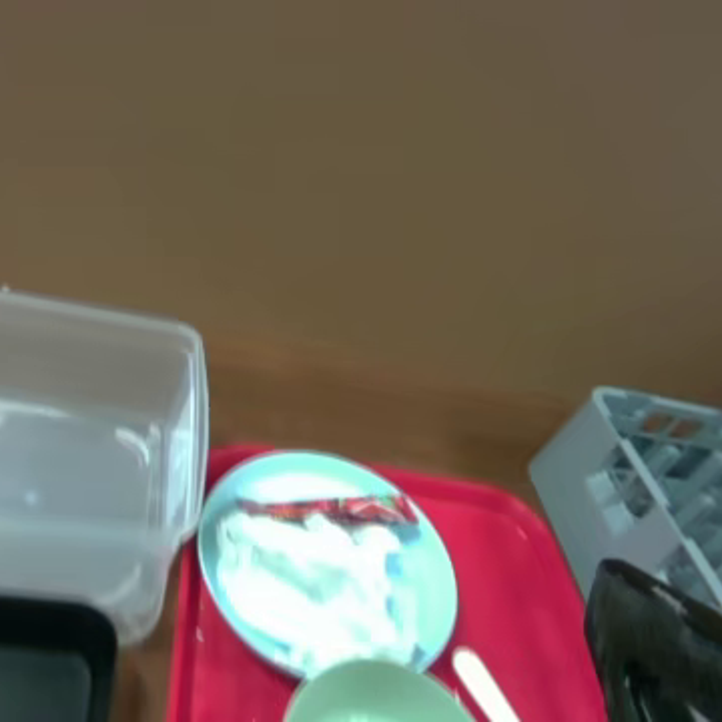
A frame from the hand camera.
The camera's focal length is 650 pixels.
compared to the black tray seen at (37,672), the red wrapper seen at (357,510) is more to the right in this shot.
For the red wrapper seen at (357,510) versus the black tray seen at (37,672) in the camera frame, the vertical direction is up.
